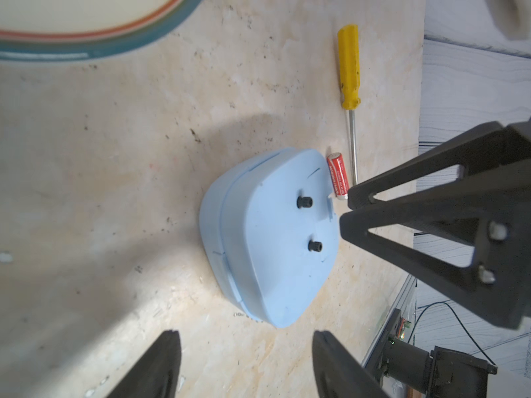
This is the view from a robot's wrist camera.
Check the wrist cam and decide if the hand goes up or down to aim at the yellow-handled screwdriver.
up
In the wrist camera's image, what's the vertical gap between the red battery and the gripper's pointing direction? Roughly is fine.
up 34 millimetres
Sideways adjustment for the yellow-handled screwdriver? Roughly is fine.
right 98 millimetres
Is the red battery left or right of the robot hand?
right
